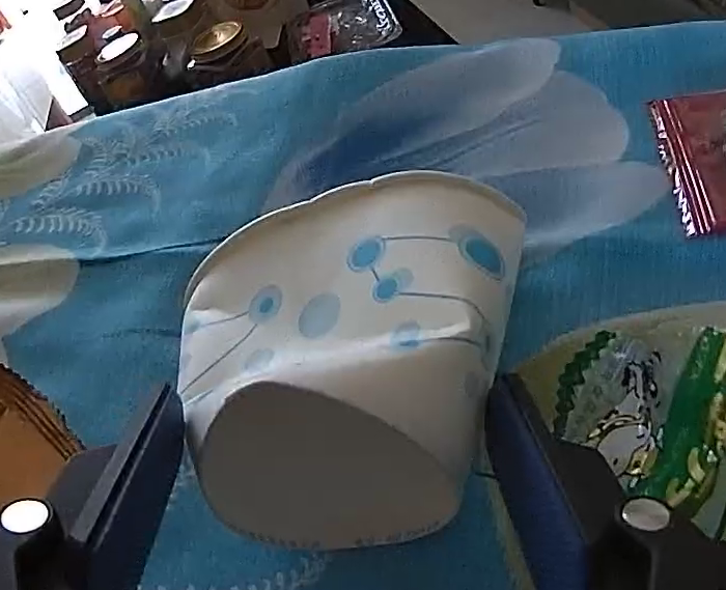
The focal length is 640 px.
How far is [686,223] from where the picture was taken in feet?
0.485

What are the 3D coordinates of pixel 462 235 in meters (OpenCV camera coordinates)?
(0.022, -0.013, 0.137)

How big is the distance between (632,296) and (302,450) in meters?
0.085

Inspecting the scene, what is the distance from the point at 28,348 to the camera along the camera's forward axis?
7.72 inches

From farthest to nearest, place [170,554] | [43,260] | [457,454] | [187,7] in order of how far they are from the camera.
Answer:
[187,7], [43,260], [170,554], [457,454]

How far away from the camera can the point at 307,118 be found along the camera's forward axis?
221 millimetres

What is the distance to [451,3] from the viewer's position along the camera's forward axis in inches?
61.82

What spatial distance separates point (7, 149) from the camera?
0.294m

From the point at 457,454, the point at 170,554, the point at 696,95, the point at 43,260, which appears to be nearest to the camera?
the point at 457,454

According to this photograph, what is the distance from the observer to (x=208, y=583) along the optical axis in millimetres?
131

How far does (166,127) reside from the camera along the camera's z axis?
9.95 inches

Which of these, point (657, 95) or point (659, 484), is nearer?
point (659, 484)

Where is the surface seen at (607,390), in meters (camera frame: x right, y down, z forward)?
(0.052, 0.021, 0.128)

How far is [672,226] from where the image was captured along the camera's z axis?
0.489 feet

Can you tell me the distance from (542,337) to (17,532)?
0.114m

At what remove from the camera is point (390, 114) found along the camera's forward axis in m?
0.209

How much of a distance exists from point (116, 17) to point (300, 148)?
1.041 meters

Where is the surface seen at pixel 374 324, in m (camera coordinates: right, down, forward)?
(0.002, 0.006, 0.124)

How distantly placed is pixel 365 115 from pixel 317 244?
0.085 meters

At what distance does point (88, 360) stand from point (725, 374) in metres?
0.174

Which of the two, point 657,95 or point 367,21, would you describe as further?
point 367,21

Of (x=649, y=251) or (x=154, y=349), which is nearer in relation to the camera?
(x=649, y=251)

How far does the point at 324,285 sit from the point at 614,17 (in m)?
1.173
